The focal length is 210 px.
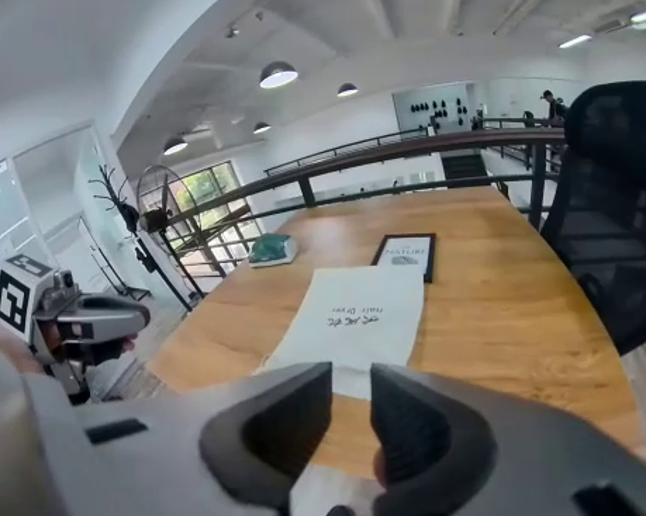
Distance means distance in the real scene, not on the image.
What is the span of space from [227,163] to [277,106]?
7.866 feet

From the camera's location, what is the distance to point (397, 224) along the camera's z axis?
0.682 metres

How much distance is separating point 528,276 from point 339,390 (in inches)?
16.71

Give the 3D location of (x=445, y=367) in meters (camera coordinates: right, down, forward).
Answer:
(0.174, 0.160, 0.257)

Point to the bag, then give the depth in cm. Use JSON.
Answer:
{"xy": [348, 312], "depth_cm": 41.3}

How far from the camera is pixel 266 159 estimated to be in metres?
7.112

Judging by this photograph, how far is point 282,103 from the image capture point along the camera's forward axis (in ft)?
18.299

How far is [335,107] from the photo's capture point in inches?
213.70

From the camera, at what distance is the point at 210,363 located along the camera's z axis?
1.371 ft

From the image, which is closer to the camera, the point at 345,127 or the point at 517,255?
the point at 517,255

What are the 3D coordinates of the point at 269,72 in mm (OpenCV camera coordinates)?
(-712, -2265, 2141)

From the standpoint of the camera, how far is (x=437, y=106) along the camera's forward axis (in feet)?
15.588

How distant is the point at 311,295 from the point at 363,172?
611.1 cm

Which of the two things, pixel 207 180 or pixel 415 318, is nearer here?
pixel 415 318

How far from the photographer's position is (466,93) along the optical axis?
424.5 centimetres

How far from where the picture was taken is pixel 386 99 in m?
4.892

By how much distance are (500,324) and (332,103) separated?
679.3 centimetres

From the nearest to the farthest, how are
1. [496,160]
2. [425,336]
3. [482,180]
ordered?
1. [425,336]
2. [482,180]
3. [496,160]
